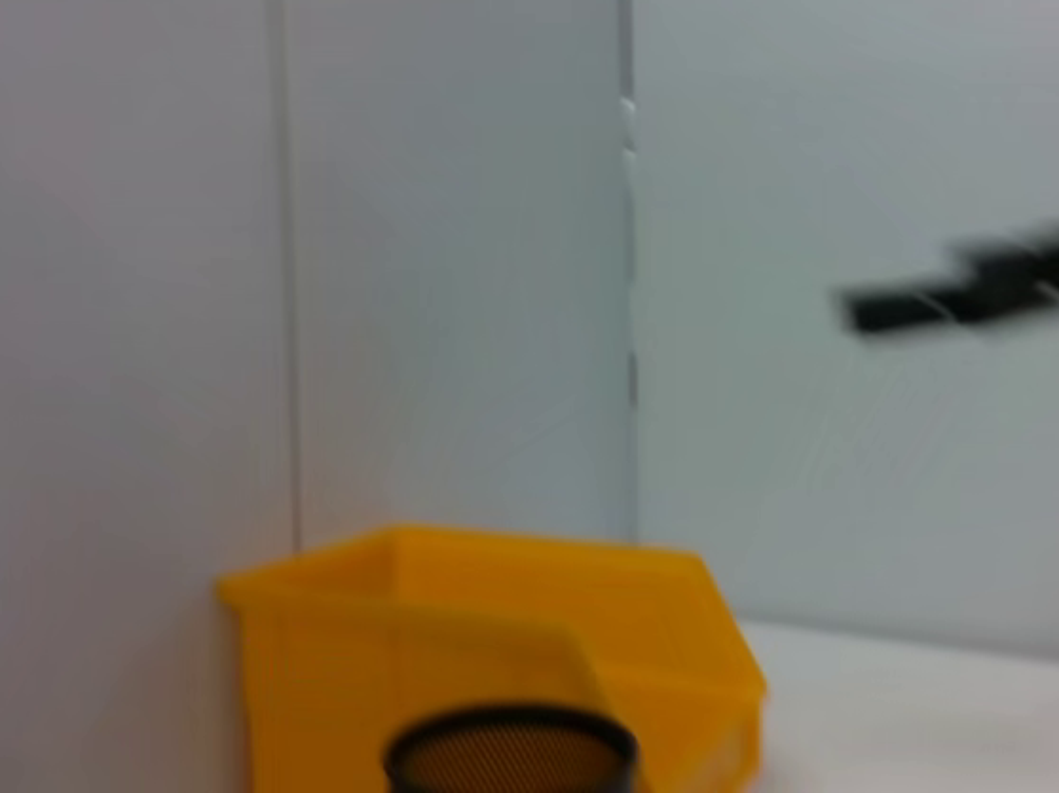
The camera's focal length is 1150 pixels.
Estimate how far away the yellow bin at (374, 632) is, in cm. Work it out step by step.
True size ≈ 23.7 cm
Edges: (243, 660), (754, 660)
Size in the image = 754 − 243 = 511 px
Depth = focal length × true size ÷ size in the image = 1150 × 23.7 ÷ 511 = 53.3 cm
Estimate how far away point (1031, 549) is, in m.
0.812
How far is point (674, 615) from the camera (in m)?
0.567
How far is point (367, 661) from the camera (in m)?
0.494
